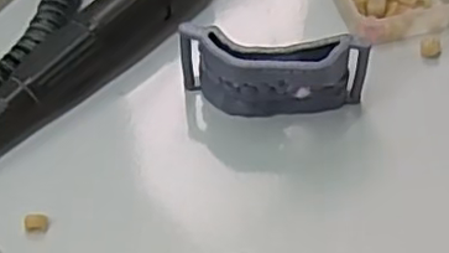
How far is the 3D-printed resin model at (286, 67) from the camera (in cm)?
32.3
